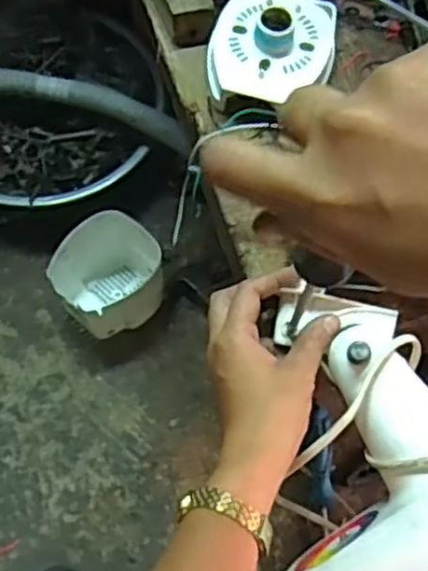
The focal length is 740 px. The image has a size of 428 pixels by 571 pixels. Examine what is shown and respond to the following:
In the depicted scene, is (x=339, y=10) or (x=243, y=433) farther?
(x=339, y=10)

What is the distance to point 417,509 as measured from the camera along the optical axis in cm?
45.8

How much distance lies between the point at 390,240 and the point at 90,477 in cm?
65.7

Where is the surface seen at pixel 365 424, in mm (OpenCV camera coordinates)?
(101, 92, 493)

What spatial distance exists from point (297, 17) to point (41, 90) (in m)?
0.345

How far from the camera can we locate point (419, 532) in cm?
44.9

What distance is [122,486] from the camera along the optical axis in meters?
0.810

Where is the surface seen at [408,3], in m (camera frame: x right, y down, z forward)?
(0.177, -0.256, 0.663)

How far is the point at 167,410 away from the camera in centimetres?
84.8

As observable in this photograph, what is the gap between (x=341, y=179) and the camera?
0.223 m

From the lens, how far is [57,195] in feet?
2.895

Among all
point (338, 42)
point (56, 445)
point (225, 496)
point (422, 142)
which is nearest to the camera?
point (422, 142)

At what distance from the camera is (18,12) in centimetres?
88.3

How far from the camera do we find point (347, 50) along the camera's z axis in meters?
0.649

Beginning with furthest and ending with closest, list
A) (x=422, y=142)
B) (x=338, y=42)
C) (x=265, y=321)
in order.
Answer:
1. (x=338, y=42)
2. (x=265, y=321)
3. (x=422, y=142)

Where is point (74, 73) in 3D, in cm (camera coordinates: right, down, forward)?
(-16.8, -25.5, 88.8)

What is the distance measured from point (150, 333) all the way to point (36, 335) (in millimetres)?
135

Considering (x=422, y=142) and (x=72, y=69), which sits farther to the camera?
(x=72, y=69)

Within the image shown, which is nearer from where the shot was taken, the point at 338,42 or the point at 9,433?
the point at 338,42

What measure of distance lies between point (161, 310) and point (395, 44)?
15.93 inches

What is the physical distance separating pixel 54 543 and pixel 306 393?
43.5cm

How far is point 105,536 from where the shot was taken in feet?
2.581

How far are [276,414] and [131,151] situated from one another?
52.9 centimetres
